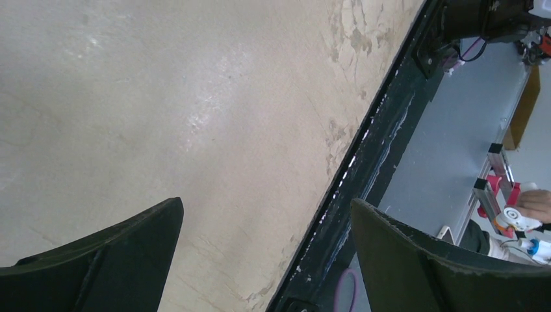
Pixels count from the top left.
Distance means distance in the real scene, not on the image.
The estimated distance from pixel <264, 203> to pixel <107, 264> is 24.7 centimeters.
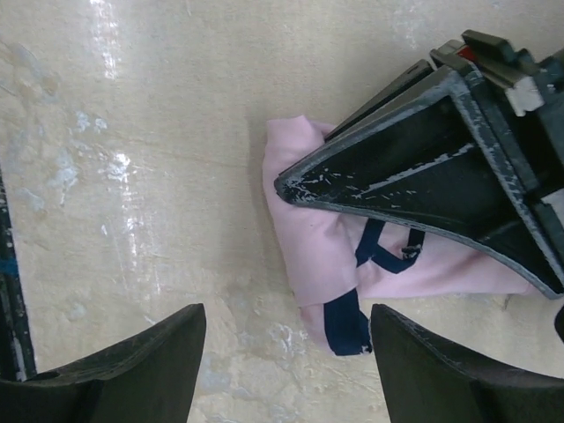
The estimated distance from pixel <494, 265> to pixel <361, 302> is 7.3 centimeters.
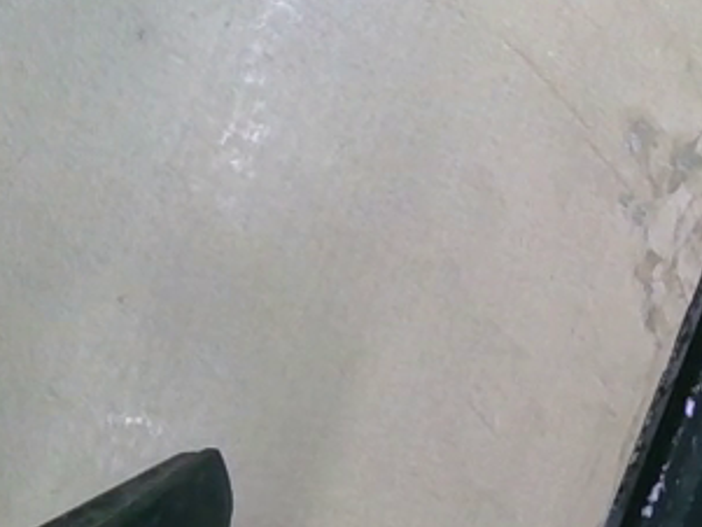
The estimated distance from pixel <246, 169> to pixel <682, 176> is 15.4 centimeters.
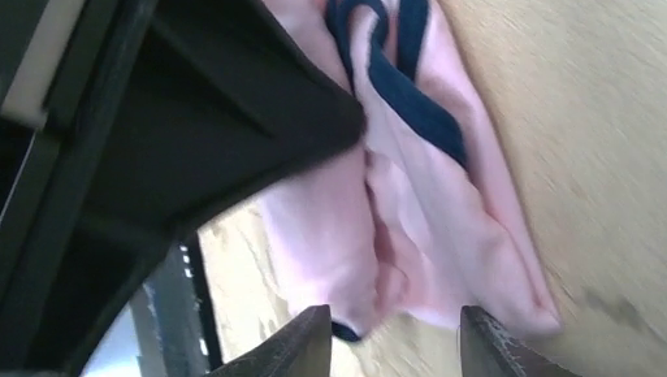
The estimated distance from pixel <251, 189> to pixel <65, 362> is 5.4 centimeters.
